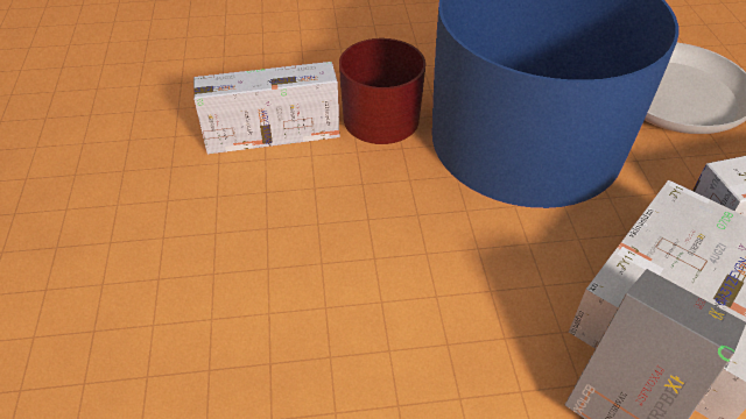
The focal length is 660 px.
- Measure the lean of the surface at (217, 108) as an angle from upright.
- 0 deg
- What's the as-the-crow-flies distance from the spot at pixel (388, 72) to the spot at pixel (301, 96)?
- 8.5 cm
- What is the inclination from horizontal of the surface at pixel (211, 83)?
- 0 deg
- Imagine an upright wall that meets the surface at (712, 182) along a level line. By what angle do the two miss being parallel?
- 1 deg
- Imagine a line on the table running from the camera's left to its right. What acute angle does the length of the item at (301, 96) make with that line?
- 11 deg
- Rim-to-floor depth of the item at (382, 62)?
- 5.0 cm
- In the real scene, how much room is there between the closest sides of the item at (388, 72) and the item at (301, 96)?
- 0.4 cm
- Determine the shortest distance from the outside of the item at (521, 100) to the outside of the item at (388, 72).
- 0.7 cm
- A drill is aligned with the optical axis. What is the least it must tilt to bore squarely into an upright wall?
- 47 deg
